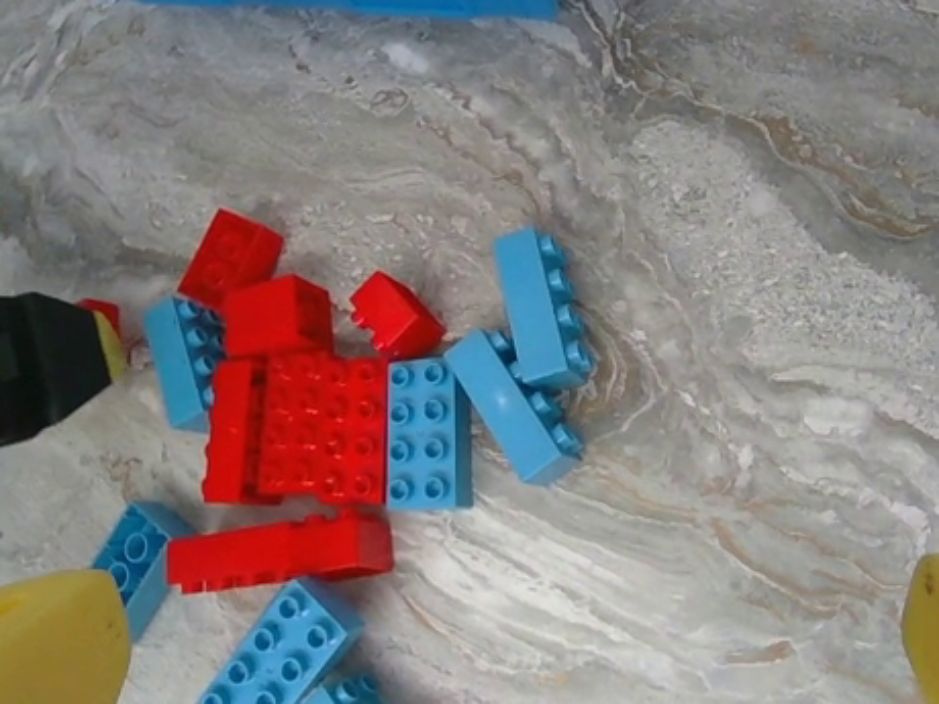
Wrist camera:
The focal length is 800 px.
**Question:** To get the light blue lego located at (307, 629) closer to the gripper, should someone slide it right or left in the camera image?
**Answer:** right

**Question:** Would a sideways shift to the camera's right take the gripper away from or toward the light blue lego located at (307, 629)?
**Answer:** away from

